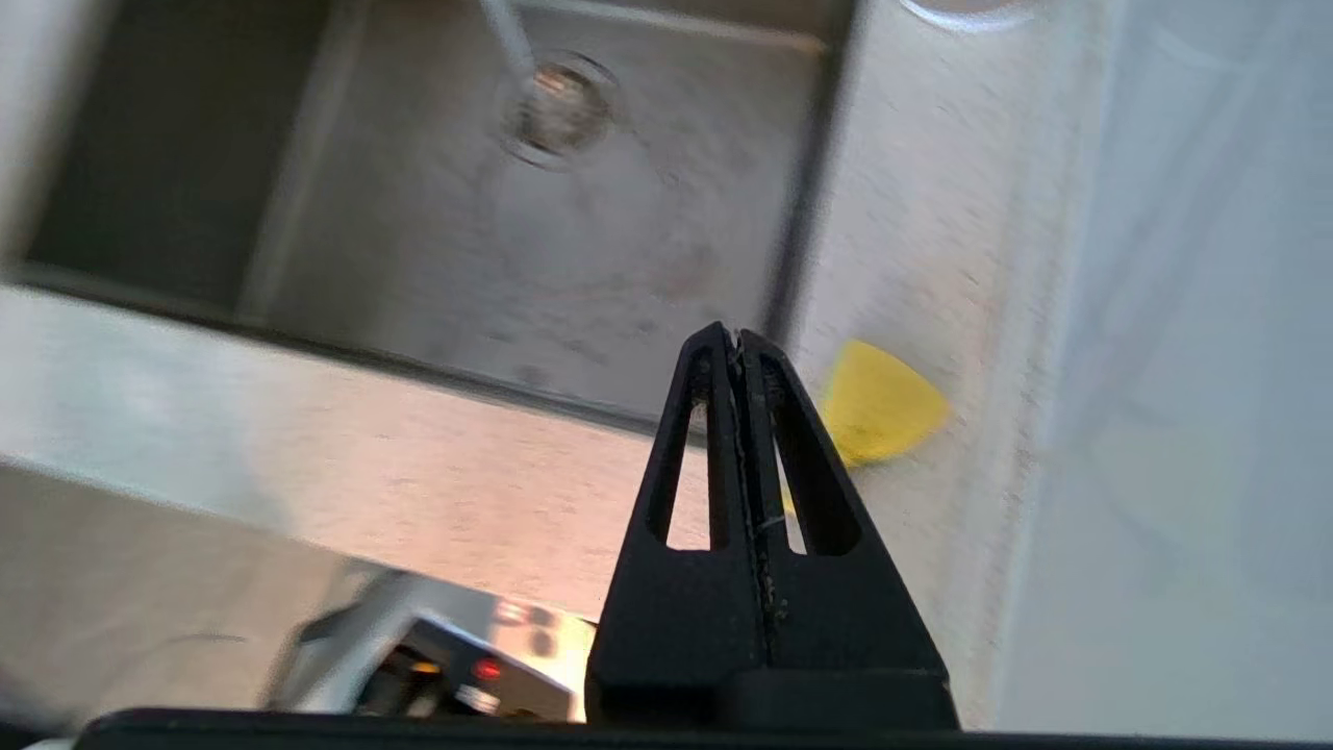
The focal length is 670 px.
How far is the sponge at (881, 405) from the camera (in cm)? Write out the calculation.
Actual size ≈ 6.4 cm
Opposite edges: (847, 342), (906, 451)
Size in pixels = √((906 − 847)² + (451 − 342)²) = 124 px
Depth = focal length × actual size / size in pixels = 670 × 6.4 / 124 = 34.6 cm
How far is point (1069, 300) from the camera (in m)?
0.33
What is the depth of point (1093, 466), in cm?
30.7
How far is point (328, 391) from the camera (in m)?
0.39
